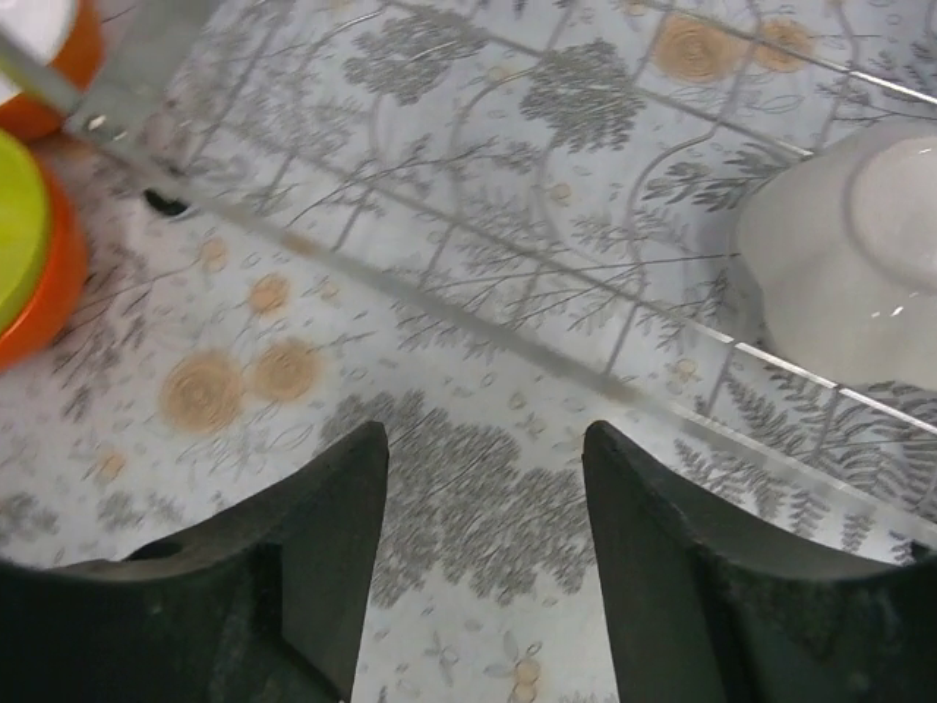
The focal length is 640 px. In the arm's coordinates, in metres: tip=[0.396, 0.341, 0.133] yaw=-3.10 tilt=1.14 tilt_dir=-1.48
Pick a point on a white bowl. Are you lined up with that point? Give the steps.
White bowl: pixel (893, 235)
Spot straight below the gripper: (516, 476)
Gap right in the picture ≈ 0.121 m
Gap up in the picture ≈ 0.064 m
Picture right, in the arm's axes = (cos(yaw), sin(yaw)) = (cos(-3.10), sin(-3.10)) = (-0.999, -0.042)
Picture up, in the arm's axes = (-sin(yaw), cos(yaw)) = (0.042, -0.999)
Move = gap right × picture right + gap up × picture up = 0.121 × (-0.999, -0.042) + 0.064 × (0.042, -0.999) = (-0.118, -0.069) m
Target = tip + move = (0.396, 0.341) + (-0.118, -0.069) = (0.278, 0.272) m
Length of the move = √((-0.118)² + (-0.069)²) = 0.137 m
Lined up (within 0.02 m)? 0.137 ≥ 0.02, so no
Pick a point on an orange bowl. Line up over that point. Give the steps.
Orange bowl: pixel (27, 337)
Spot straight below the gripper: (516, 476)
Gap right in the picture ≈ -0.195 m
Gap up in the picture ≈ 0.054 m
Picture right, in the arm's axes = (cos(yaw), sin(yaw)) = (cos(-3.10), sin(-3.10)) = (-0.999, -0.042)
Picture up, in the arm's axes = (-sin(yaw), cos(yaw)) = (0.042, -0.999)
Move = gap right × picture right + gap up × picture up = -0.195 × (-0.999, -0.042) + 0.054 × (0.042, -0.999) = (0.197, -0.046) m
Target = tip + move = (0.396, 0.341) + (0.197, -0.046) = (0.593, 0.295) m
Length of the move = √(0.197² + (-0.046)²) = 0.202 m
Lined up before moving (within 0.02 m)? 0.202 ≥ 0.02, so no
